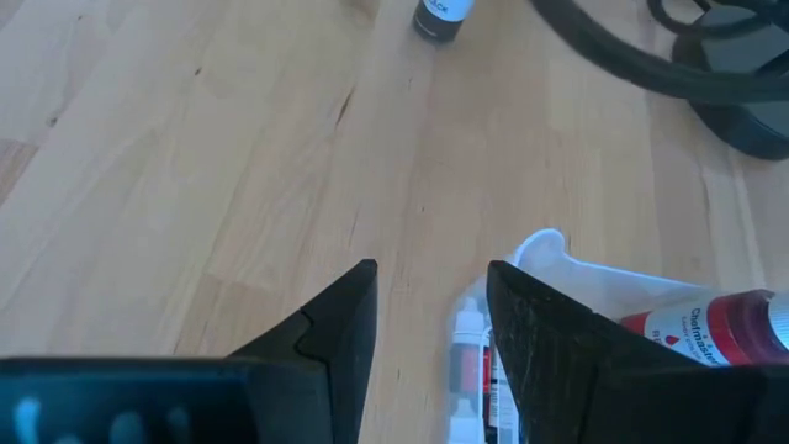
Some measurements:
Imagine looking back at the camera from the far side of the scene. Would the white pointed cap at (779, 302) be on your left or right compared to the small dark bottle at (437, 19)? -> left
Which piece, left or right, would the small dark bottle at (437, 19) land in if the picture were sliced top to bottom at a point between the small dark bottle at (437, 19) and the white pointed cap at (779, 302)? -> left
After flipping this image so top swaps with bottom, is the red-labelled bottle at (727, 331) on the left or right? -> right
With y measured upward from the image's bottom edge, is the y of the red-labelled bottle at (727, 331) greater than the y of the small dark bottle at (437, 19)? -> no
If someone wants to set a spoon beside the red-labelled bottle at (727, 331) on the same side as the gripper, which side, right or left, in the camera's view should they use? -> left
